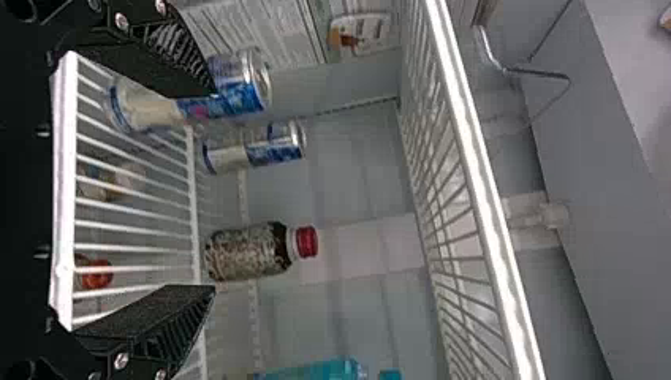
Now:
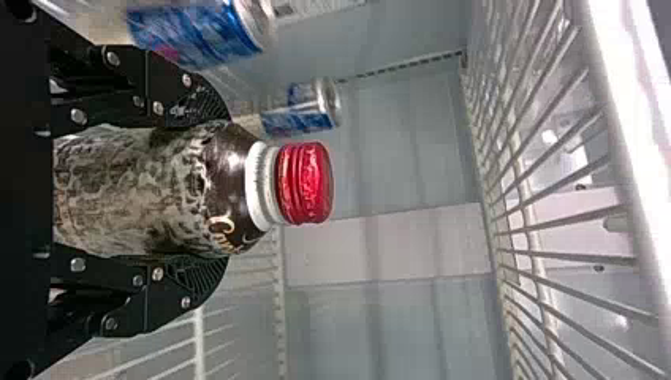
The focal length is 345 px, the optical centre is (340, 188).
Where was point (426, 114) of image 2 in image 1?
[371, 144]
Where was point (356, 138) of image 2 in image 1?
[316, 163]
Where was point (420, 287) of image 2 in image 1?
[371, 281]
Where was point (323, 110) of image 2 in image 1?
[295, 144]
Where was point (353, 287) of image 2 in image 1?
[317, 286]
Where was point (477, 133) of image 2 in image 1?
[409, 159]
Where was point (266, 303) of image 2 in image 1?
[244, 304]
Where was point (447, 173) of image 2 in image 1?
[388, 190]
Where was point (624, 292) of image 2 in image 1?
hidden
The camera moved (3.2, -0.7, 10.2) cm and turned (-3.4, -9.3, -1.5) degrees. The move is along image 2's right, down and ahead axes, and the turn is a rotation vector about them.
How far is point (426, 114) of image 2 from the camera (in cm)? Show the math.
Same point in image 1: (371, 144)
Lens distortion: small
Without the rotation = (371, 144) rotated by (3.4, 9.3, 1.5) degrees = (431, 123)
Disparity in y = 123 - 114 = 9 px, too small to triangulate
Estimated depth ≈ 46.2 cm
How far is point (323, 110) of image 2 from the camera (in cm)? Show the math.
Same point in image 1: (295, 144)
Lens distortion: small
Without the rotation = (295, 144) rotated by (3.4, 9.3, 1.5) degrees = (353, 123)
Disparity in x = 353 - 323 = 30 px
Pixels from centre = 353 - 340 = 13 px
Depth = (focal length · move right - pixels from centre · move ahead) / disparity = (345 · 3.2 - 13 · 10.2) / 30 = (1104 - 132.6) / 30 = 971.4 / 30 = 32.4 cm
